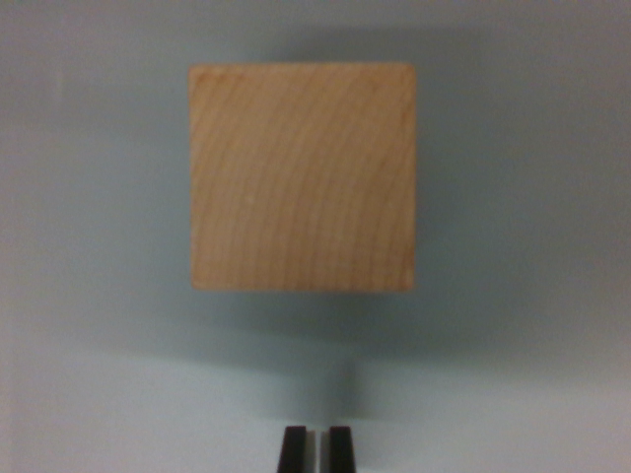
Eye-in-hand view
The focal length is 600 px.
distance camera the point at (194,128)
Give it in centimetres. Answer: 11.7 cm
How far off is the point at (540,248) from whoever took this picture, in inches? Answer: 6.2 in
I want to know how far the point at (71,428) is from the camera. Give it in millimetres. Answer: 162 mm
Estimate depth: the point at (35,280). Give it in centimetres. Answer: 16.0 cm
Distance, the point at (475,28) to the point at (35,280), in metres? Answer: 0.132 m
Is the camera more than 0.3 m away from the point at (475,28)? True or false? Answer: false
